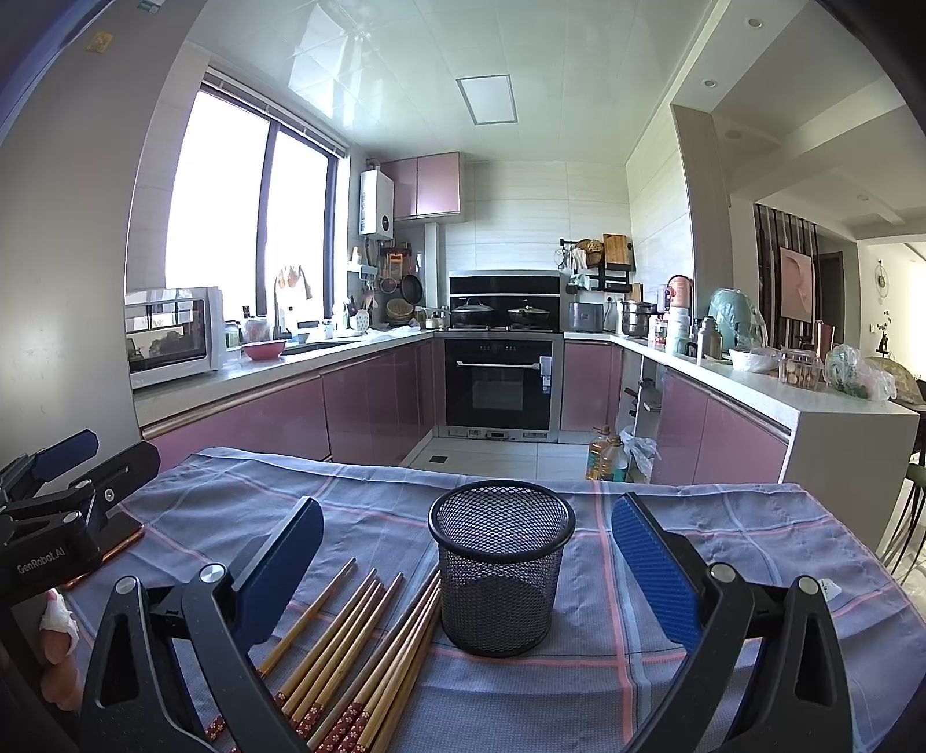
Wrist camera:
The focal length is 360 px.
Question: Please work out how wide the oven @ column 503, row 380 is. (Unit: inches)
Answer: Approximately 34.3 inches

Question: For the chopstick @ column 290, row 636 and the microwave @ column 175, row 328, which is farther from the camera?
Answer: The microwave

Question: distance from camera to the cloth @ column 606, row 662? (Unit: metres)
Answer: Approximately 0.173 metres

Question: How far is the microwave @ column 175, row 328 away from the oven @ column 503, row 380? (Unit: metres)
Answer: Approximately 2.061 metres

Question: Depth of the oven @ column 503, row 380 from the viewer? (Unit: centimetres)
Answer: Approximately 247.7 centimetres

